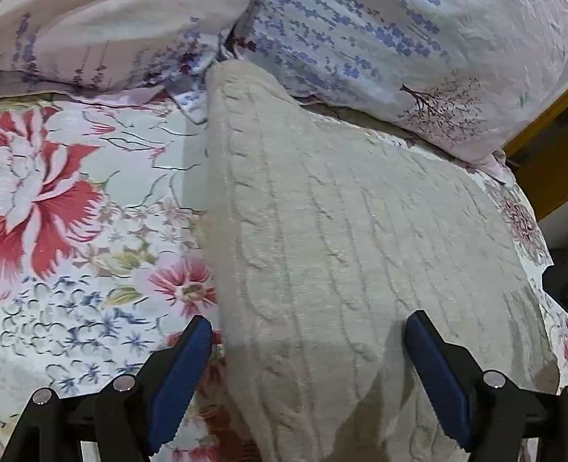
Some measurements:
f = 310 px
[request] How far is it from the folded beige knit garment seen at <362, 272> over to the surface at <69, 218>? Reply in plain English. It may not be in the frame, in which case answer "none".
[reply] From the folded beige knit garment seen at <362, 272> to the surface at <69, 218> it is 13.7 centimetres.
[request] How far are the surface at <183, 381> and the surface at <351, 419> from each other? Reply in plain English.
[reply] Measured point to point, the surface at <183, 381> and the surface at <351, 419> are 5.7 centimetres apart.
[request] Find a lavender-print pillow and give the pixel. It may not be in the frame, in which case answer "none".
[reply] <413, 17>
[request] How far from the surface at <345, 242> is the surface at <163, 85>? Reply in plain English.
[reply] The actual distance between the surface at <163, 85> and the surface at <345, 242> is close to 16.2 centimetres.
[request] Does the floral bedsheet seen at <57, 221> or the surface at <449, 81> sit farther from the camera? Reply in plain English. It may not be in the frame, in which case answer "none".
[reply] Given the floral bedsheet seen at <57, 221> and the surface at <449, 81>, the farther one from the lens is the surface at <449, 81>.
